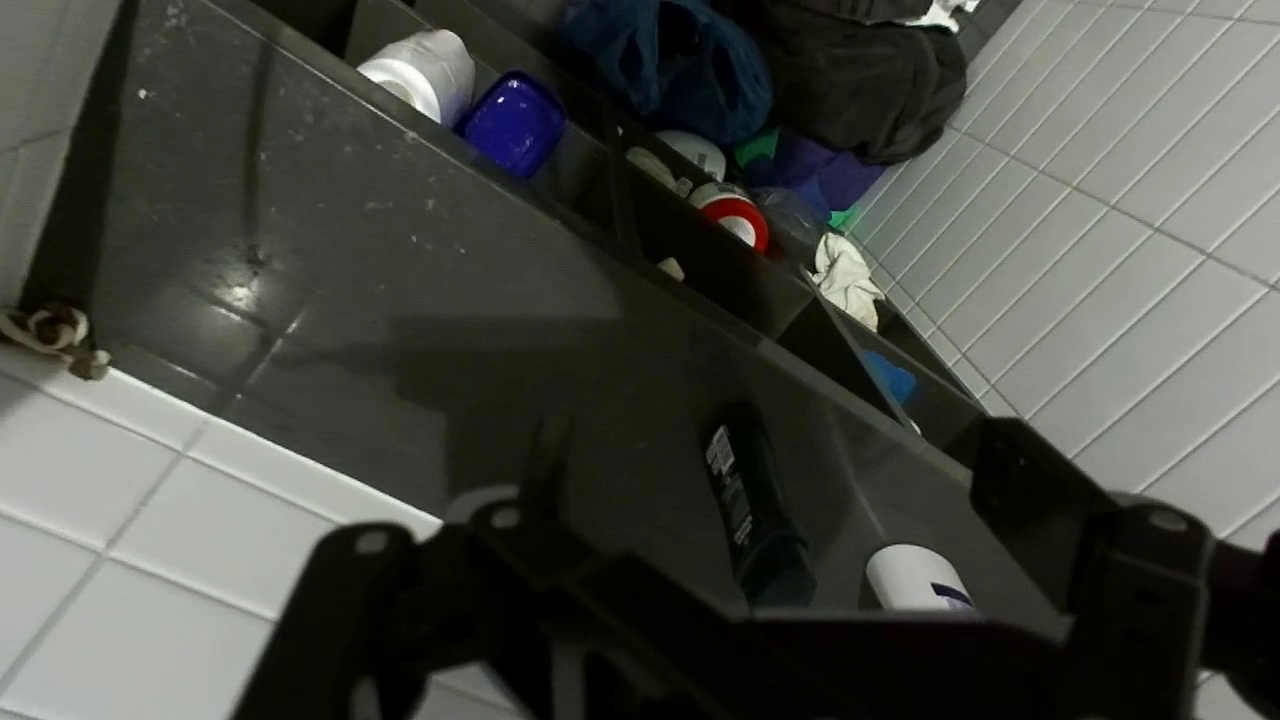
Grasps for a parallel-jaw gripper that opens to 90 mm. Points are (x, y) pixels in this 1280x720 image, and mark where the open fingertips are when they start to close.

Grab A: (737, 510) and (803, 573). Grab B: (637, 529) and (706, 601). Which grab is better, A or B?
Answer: A

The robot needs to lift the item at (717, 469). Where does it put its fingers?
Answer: [[704, 595], [826, 492]]

